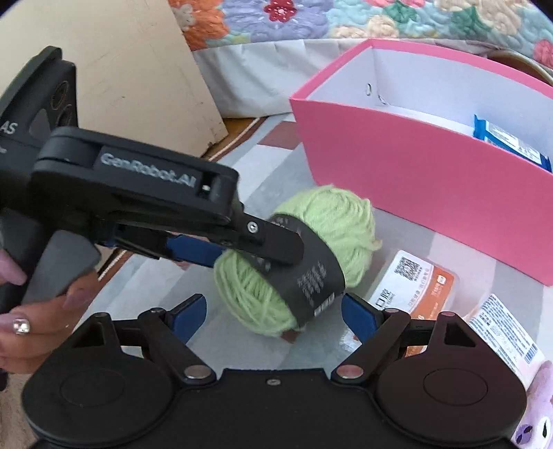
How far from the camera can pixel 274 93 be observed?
36.5 cm

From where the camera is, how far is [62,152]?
6.2 centimetres

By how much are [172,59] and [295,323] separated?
0.36m

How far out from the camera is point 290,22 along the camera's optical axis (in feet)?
0.92

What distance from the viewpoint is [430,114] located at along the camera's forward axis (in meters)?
0.28

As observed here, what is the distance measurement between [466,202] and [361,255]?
9.6 cm

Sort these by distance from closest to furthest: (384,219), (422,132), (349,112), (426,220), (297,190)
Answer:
(422,132)
(349,112)
(426,220)
(384,219)
(297,190)

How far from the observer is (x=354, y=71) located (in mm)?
249

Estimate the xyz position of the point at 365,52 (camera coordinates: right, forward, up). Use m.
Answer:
(0.117, 0.249, 0.239)

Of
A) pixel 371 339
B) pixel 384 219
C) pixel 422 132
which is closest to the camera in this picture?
pixel 371 339

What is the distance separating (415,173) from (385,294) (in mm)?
93

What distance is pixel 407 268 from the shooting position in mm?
159

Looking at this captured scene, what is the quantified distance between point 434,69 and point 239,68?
0.30 m

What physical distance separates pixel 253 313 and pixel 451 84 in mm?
346

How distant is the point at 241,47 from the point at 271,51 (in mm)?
50

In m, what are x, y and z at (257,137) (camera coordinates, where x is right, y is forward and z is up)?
(-0.024, 0.370, 0.155)

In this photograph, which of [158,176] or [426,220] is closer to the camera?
[158,176]

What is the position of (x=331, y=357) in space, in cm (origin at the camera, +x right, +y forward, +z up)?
(4.2, 16.8, -8.5)

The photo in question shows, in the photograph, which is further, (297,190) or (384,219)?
(297,190)

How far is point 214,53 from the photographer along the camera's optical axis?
0.34m

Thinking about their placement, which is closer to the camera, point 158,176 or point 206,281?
point 158,176

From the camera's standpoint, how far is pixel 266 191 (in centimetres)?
28.9

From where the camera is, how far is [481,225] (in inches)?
6.08
